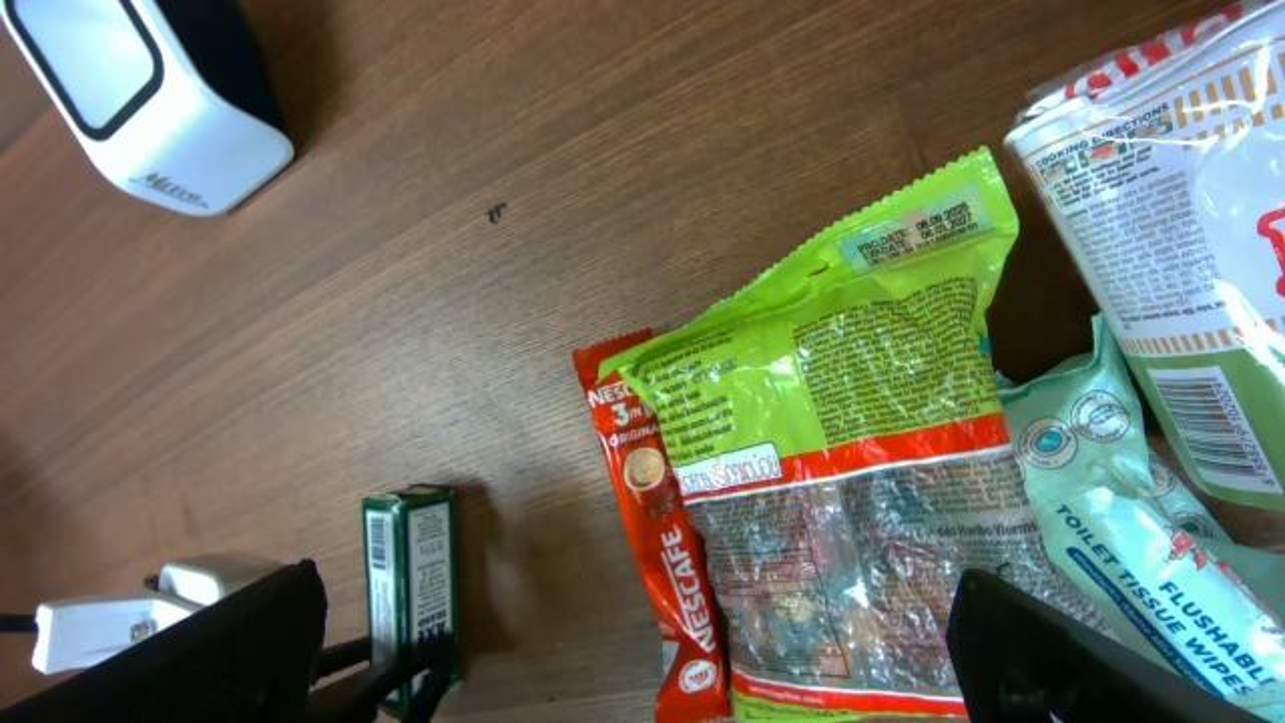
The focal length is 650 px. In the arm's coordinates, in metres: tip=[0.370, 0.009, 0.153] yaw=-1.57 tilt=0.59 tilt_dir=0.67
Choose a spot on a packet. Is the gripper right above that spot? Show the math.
Packet: at (631, 438)
Going straight down, the gripper lands at: (786, 478)
Gap right in the image: about -0.063 m
Gap up in the image: about 0.009 m
Image right, in the arm's axes = (cos(yaw), sin(yaw)) = (cos(-1.57), sin(-1.57)) = (0.001, -1.000)
Image up, in the arm's axes = (-sin(yaw), cos(yaw)) = (1.000, 0.001)
Move = gap right * image right + gap up * image up = -0.063 * (0.001, -1.000) + 0.009 * (1.000, 0.001) = (0.009, 0.063) m
New position = tip + move = (0.370, 0.009) + (0.009, 0.063) = (0.379, 0.072) m
Distance to move = sqrt(0.009^2 + 0.063^2) = 0.064 m
Lined up (within 0.02 m)? 0.064 >= 0.02, so no
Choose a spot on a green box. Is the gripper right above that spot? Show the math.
Green box: at (408, 519)
Going straight down, the gripper lands at: (786, 478)
Gap right in the image: about -0.160 m
Gap up in the image: about -0.029 m
Image right, in the arm's axes = (cos(yaw), sin(yaw)) = (cos(-1.57), sin(-1.57)) = (0.001, -1.000)
Image up, in the arm's axes = (-sin(yaw), cos(yaw)) = (1.000, 0.001)
Move = gap right * image right + gap up * image up = -0.160 * (0.001, -1.000) + (-0.029) * (1.000, 0.001) = (-0.029, 0.160) m
New position = tip + move = (0.370, 0.009) + (-0.029, 0.160) = (0.341, 0.169) m
Distance to move = sqrt((-0.029)^2 + 0.160^2) = 0.163 m
Lined up (within 0.02 m)? 0.163 >= 0.02, so no
